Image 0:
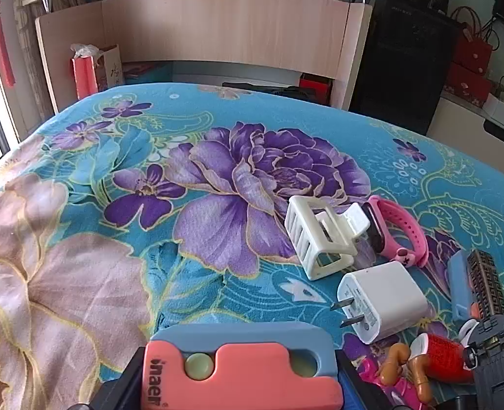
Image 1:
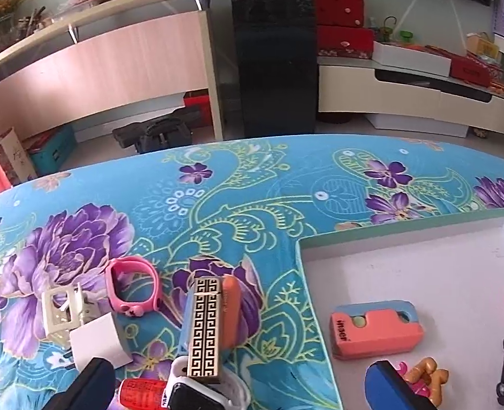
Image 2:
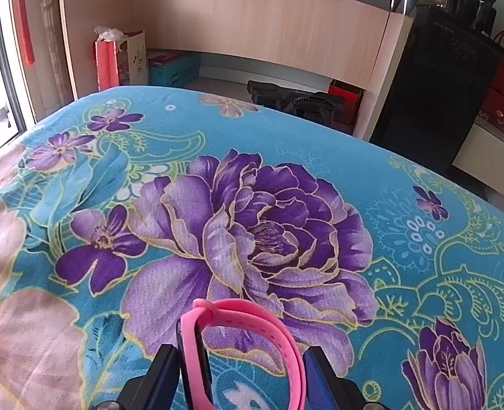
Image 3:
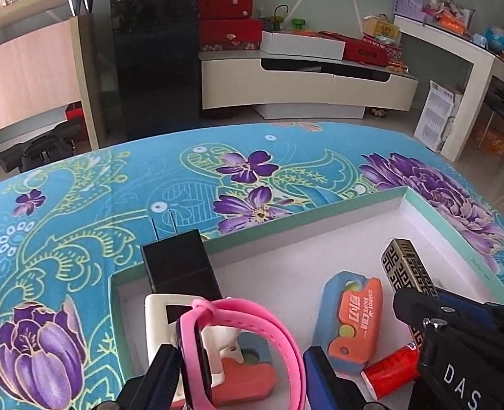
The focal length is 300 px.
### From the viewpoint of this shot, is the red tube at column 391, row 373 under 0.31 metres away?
yep

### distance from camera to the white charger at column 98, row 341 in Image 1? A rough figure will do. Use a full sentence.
The white charger at column 98, row 341 in Image 1 is at a depth of 0.19 metres.

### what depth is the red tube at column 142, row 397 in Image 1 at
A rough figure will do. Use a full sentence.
The red tube at column 142, row 397 in Image 1 has a depth from the camera of 0.16 metres.

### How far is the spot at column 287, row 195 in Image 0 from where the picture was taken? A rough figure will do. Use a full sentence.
The spot at column 287, row 195 in Image 0 lies at roughly 0.25 metres from the camera.

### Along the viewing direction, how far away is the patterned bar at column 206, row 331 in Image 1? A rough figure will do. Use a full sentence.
The distance from the camera to the patterned bar at column 206, row 331 in Image 1 comes out to 0.18 metres.

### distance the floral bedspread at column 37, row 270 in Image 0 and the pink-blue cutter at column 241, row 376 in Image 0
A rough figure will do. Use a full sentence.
The estimated distance from the pink-blue cutter at column 241, row 376 in Image 0 to the floral bedspread at column 37, row 270 in Image 0 is 0.17 metres.

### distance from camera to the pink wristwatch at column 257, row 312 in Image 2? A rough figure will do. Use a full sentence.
The depth of the pink wristwatch at column 257, row 312 in Image 2 is 0.12 metres.

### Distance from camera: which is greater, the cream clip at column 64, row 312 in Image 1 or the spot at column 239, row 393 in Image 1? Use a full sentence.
Of the cream clip at column 64, row 312 in Image 1 and the spot at column 239, row 393 in Image 1, the camera is farther from the cream clip at column 64, row 312 in Image 1.

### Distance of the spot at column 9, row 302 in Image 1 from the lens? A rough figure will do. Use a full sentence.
From where the picture was taken, the spot at column 9, row 302 in Image 1 is about 0.24 metres away.

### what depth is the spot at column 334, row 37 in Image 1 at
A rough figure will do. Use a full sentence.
The distance from the camera to the spot at column 334, row 37 in Image 1 is 1.25 metres.

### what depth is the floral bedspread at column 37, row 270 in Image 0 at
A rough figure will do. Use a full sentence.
The floral bedspread at column 37, row 270 in Image 0 appears at a camera distance of 0.17 metres.

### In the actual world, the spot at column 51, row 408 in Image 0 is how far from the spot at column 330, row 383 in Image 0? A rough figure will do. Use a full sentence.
The spot at column 51, row 408 in Image 0 and the spot at column 330, row 383 in Image 0 sit about 0.14 metres from each other.

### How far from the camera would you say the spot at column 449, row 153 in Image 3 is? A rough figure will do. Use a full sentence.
The spot at column 449, row 153 in Image 3 appears at a camera distance of 1.51 metres.

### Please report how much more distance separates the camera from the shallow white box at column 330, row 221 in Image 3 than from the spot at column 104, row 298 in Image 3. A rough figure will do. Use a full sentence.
The offset in depth of the shallow white box at column 330, row 221 in Image 3 relative to the spot at column 104, row 298 in Image 3 is 0.06 metres.

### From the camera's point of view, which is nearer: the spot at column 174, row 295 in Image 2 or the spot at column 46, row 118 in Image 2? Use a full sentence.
Out of the spot at column 174, row 295 in Image 2 and the spot at column 46, row 118 in Image 2, closest to the camera is the spot at column 174, row 295 in Image 2.

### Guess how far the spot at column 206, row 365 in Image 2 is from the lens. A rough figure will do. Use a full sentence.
In camera coordinates, the spot at column 206, row 365 in Image 2 has a depth of 0.10 metres.

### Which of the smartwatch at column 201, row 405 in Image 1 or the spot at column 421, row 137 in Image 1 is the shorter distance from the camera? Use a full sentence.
Between the smartwatch at column 201, row 405 in Image 1 and the spot at column 421, row 137 in Image 1, the one closer to the camera is the smartwatch at column 201, row 405 in Image 1.

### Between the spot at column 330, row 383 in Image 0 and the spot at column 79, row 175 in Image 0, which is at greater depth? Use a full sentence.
Between the spot at column 79, row 175 in Image 0 and the spot at column 330, row 383 in Image 0, the one that lies farther from the camera is the spot at column 79, row 175 in Image 0.

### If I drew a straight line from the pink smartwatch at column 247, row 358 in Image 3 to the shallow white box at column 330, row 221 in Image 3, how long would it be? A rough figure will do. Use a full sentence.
Going straight from the pink smartwatch at column 247, row 358 in Image 3 to the shallow white box at column 330, row 221 in Image 3 covers 0.15 metres.

